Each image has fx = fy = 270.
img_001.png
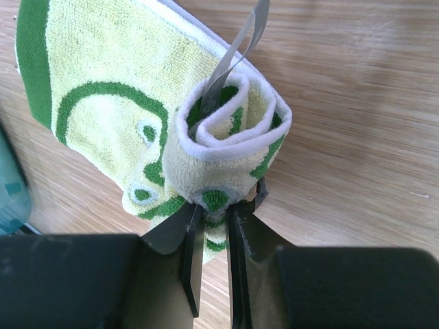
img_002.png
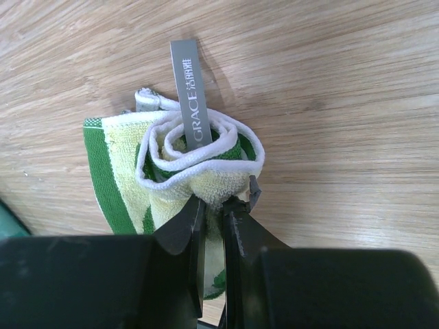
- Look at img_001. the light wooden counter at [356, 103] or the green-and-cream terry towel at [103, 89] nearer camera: light wooden counter
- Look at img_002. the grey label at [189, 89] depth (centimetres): 12.7
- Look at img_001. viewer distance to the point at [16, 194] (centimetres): 35.1
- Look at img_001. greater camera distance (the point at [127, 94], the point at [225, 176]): point at [127, 94]
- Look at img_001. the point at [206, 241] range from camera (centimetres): 13.7
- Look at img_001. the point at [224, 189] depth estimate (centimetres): 11.0
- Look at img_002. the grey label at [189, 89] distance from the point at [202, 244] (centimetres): 7.2
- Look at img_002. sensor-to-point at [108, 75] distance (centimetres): 16.2
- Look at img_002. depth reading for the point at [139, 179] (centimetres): 12.8
